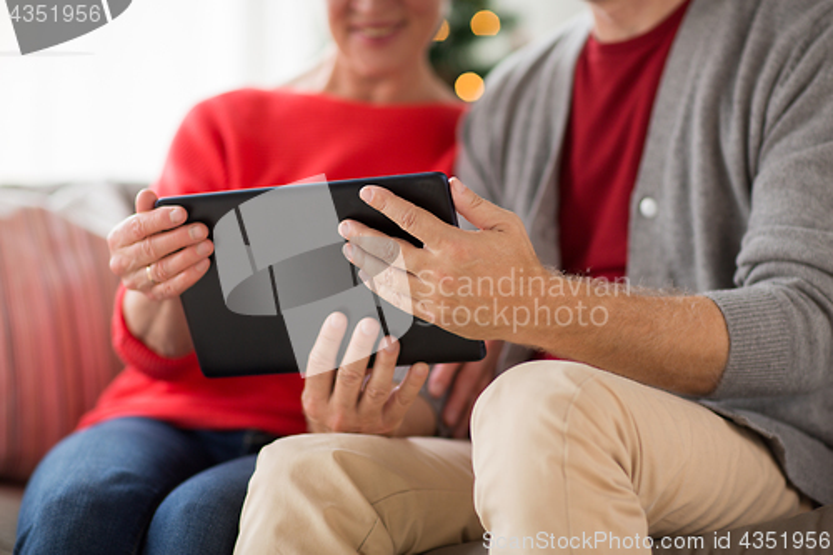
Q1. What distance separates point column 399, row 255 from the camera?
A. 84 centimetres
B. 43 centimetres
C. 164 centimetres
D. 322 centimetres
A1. A

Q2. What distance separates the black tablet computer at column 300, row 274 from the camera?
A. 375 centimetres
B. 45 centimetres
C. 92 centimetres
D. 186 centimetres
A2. C

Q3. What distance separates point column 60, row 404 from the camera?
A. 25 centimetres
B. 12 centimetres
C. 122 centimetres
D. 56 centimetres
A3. C

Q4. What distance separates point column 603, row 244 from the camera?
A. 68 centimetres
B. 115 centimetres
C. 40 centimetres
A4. B

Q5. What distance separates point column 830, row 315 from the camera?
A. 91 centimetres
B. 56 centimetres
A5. A

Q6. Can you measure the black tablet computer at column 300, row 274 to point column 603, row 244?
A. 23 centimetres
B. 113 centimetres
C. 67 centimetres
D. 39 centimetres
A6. D

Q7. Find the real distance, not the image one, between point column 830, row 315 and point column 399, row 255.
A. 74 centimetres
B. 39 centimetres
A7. B

